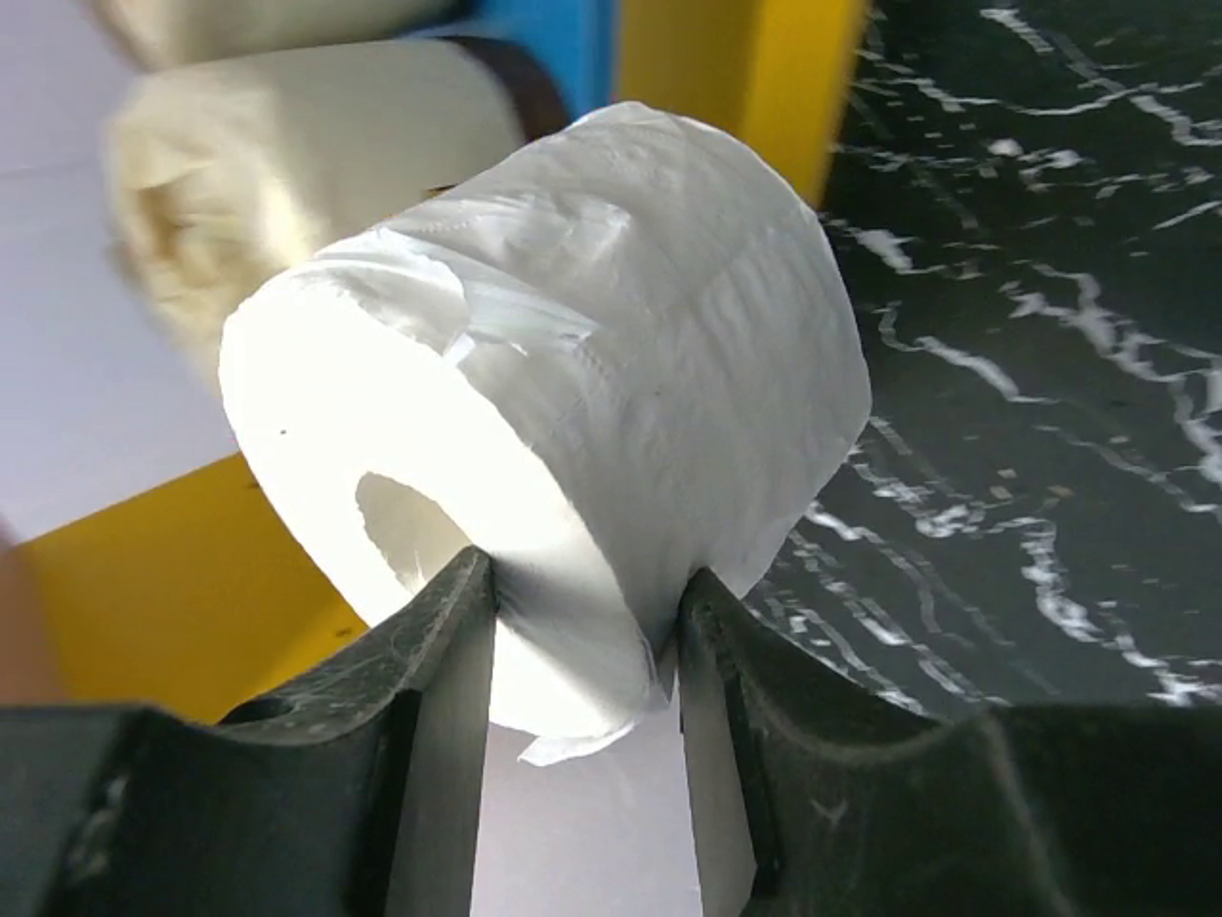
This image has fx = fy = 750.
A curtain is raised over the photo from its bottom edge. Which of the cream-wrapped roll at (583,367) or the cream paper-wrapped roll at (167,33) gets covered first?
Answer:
the cream-wrapped roll
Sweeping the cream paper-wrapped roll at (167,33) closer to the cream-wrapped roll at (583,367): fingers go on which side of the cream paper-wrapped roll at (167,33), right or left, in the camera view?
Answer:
left
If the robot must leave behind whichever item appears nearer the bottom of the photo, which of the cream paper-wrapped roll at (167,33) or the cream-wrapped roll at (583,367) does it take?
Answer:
the cream paper-wrapped roll
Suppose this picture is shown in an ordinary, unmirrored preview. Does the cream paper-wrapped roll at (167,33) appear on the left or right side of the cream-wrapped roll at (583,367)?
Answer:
left
